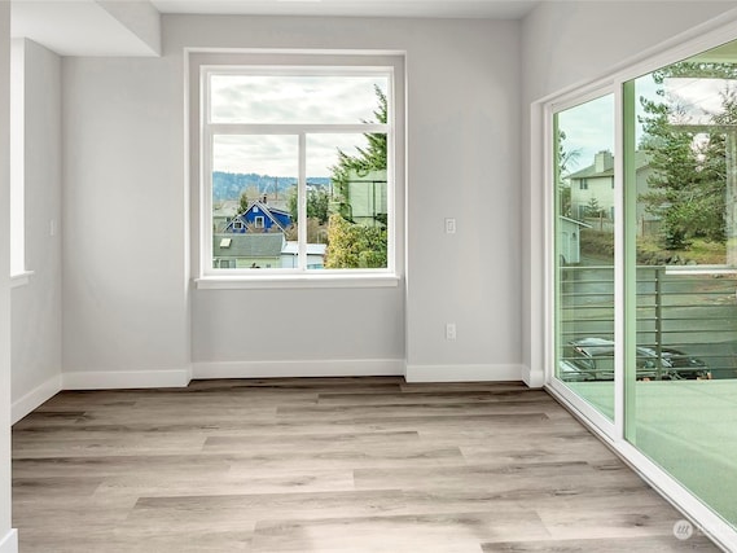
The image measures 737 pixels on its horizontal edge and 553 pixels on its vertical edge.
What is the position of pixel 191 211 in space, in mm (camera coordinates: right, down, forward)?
(-1304, -476, 4633)

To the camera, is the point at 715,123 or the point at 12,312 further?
the point at 12,312

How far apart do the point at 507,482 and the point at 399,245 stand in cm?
230

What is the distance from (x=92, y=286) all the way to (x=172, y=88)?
1500 millimetres

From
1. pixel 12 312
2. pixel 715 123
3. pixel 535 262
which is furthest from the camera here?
pixel 535 262

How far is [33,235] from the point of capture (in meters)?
3.96

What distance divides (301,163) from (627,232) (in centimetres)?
250

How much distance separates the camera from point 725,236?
2377 mm

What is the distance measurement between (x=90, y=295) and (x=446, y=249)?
101 inches

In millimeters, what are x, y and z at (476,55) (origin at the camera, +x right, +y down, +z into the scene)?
(764, -1577, 4537)

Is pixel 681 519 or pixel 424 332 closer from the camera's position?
pixel 681 519

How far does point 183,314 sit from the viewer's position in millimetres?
4496

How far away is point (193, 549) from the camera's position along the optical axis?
2.27 m

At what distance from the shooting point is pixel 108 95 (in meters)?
4.36

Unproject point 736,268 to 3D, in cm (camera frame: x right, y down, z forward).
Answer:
(133, -3, 233)

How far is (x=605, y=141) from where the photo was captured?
3.49 m

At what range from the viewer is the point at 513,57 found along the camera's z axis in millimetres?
4559

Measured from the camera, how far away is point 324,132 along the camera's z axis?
15.7 ft

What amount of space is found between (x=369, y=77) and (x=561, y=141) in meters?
1.53

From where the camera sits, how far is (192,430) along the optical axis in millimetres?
3600

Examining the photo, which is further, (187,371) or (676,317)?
(187,371)

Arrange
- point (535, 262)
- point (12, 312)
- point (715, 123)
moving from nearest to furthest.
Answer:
1. point (715, 123)
2. point (12, 312)
3. point (535, 262)

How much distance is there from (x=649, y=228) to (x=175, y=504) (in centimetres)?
244
